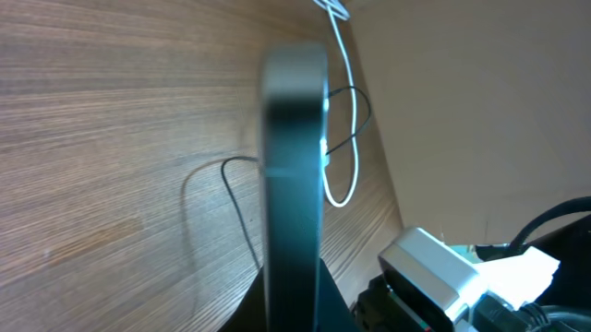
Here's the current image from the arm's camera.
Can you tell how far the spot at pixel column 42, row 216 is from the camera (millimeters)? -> The depth is 264 mm.
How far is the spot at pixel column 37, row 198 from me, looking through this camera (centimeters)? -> It's 26.4 cm away.
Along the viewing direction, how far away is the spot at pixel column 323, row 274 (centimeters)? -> I'd say 8.0 cm.
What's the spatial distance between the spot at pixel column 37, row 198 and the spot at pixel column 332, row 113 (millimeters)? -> That's roughly 567 mm.
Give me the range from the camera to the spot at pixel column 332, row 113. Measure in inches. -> I'd say 27.9 in.
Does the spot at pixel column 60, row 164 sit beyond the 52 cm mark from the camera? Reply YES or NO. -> NO
